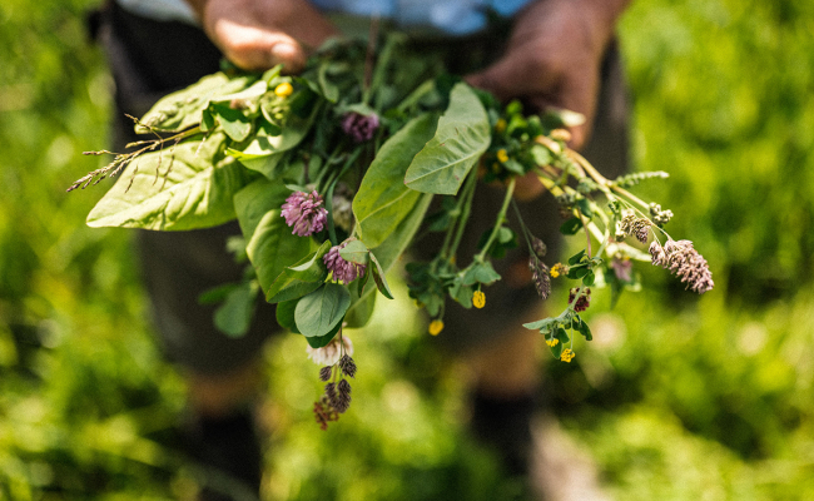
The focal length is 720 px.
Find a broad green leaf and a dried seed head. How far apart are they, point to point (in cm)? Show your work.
Broad green leaf: pixel (174, 189), depth ≈ 44.0 cm
Dried seed head: pixel (688, 266), depth ≈ 37.1 cm
Difference in the image plane ≈ 28.9 cm
Depth difference = 44.0 - 37.1 = 6.9 cm
Distance = √(difference in the image plane² + depth difference²) = √(28.9² + 6.9²) = 29.7 cm
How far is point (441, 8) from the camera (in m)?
0.596
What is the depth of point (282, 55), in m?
0.484
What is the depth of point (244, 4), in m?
0.540
